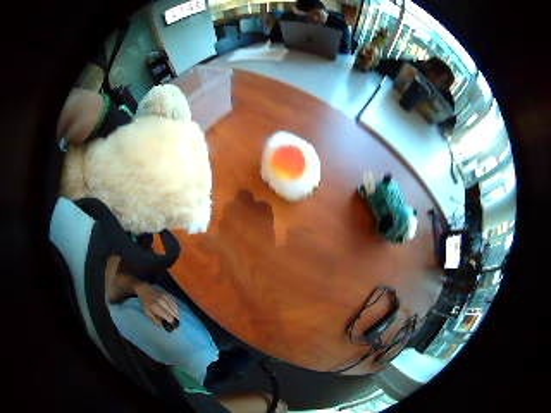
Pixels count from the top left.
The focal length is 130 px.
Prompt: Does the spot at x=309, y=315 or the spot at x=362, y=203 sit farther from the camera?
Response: the spot at x=362, y=203

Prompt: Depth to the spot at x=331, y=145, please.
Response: approximately 28.0 cm

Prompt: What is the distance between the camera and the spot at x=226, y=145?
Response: approximately 27.4 cm

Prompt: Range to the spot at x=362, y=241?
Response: approximately 22.9 cm

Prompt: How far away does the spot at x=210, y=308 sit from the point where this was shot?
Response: approximately 18.8 cm

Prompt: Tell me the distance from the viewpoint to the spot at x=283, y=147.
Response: approximately 19.7 cm

